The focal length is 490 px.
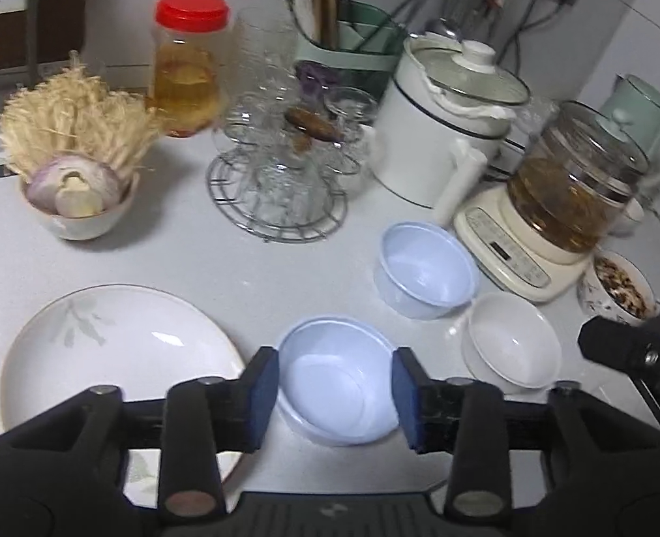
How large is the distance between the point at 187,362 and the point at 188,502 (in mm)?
329

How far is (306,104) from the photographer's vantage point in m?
0.492

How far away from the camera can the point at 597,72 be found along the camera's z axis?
3.291 ft

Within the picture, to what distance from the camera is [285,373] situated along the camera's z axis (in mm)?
422

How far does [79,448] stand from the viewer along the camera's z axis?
0.241ft

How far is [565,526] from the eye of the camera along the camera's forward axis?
5.3 cm

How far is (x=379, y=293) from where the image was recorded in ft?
1.692

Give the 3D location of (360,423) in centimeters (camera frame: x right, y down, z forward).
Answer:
(2.6, 13.4, 41.2)

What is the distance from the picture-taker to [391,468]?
1.278 ft

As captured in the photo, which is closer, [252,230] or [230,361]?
[230,361]

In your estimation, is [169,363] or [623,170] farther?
[623,170]

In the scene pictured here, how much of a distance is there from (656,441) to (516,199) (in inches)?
22.53

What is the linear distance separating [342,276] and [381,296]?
1.82 inches

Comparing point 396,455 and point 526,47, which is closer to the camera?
point 396,455

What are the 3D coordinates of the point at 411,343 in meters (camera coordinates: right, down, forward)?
(0.081, 0.075, 0.488)

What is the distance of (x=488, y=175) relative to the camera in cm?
70.7

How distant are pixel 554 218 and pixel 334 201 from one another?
27.5 cm

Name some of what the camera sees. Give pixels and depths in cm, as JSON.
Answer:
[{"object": "white bowl", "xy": [510, 345], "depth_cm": 51.8}, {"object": "white pot", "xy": [445, 130], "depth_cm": 55.0}, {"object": "red-lidded jar", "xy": [191, 64], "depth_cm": 53.0}, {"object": "pale blue bowl", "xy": [338, 384], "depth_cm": 43.1}]
